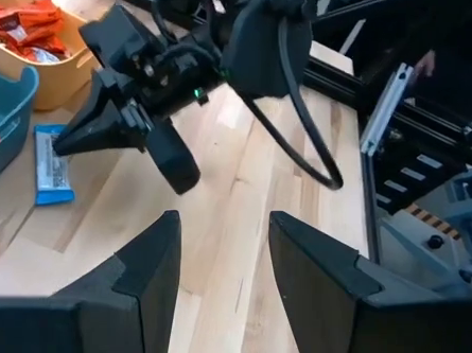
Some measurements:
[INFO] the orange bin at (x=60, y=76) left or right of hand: left
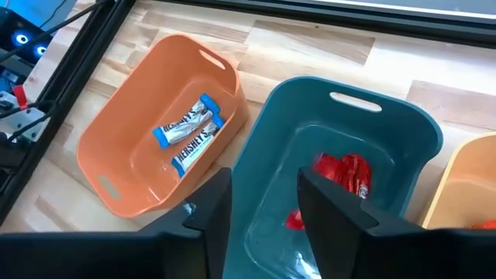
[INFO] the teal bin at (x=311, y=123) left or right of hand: right
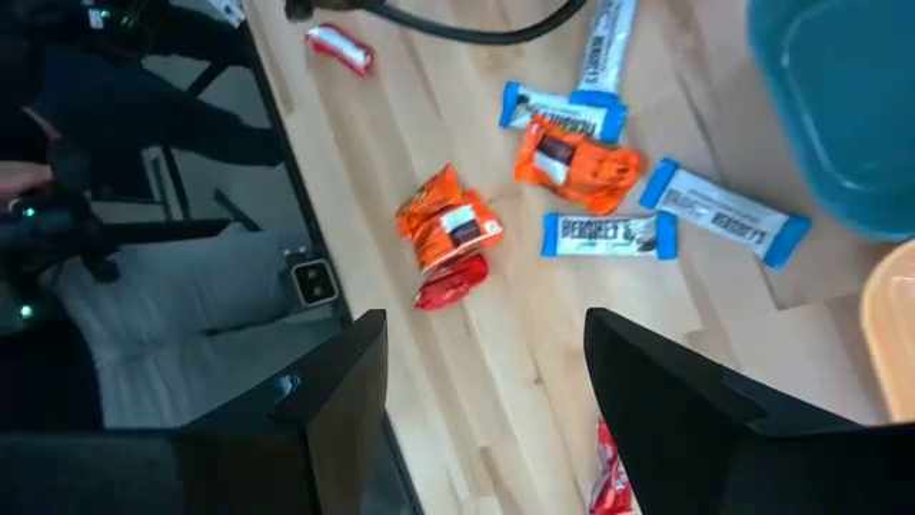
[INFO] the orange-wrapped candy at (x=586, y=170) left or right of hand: right
